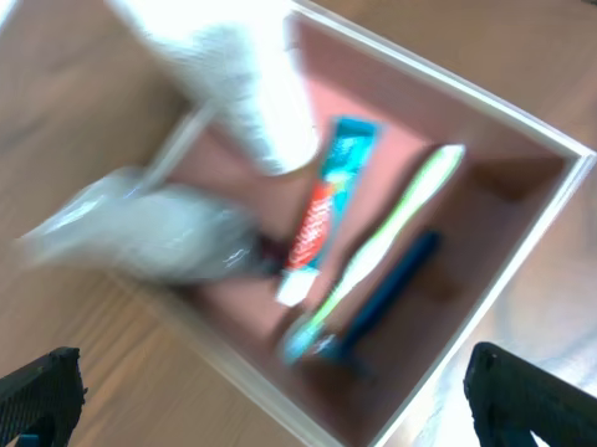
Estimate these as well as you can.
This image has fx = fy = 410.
> How far does pixel (x=239, y=335) lie from the point of view of this shot?
29 cm
> Tell me the distance from the camera to pixel (x=549, y=26).
31 cm
> distance from camera to pixel (x=335, y=230)?
31 cm
> Need the camera-distance difference: pixel (x=305, y=81) minus pixel (x=269, y=49).
14 cm
> How far apart, point to point, are pixel (x=305, y=81) and pixel (x=345, y=234)?
13 cm
> How far from the camera would you say pixel (x=508, y=57) is?
31 cm
